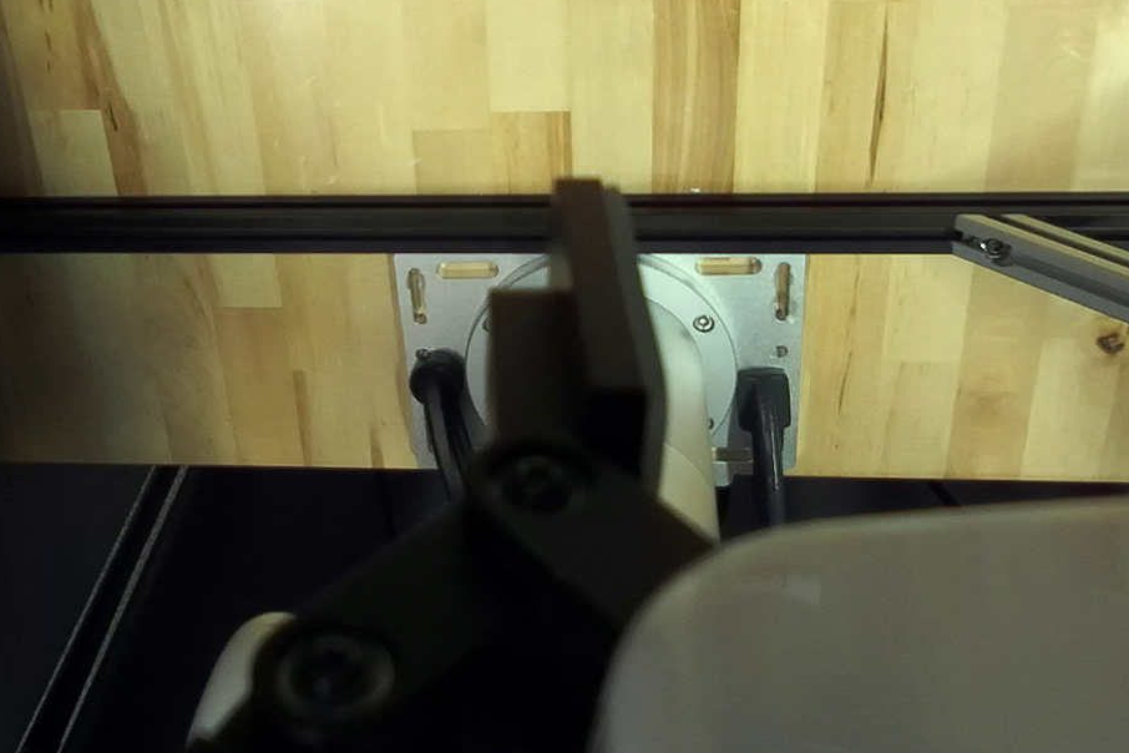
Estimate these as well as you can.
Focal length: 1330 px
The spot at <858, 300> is zero centimetres above the tabletop.
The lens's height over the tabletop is fifty-three centimetres.
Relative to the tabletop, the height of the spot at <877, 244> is two centimetres.
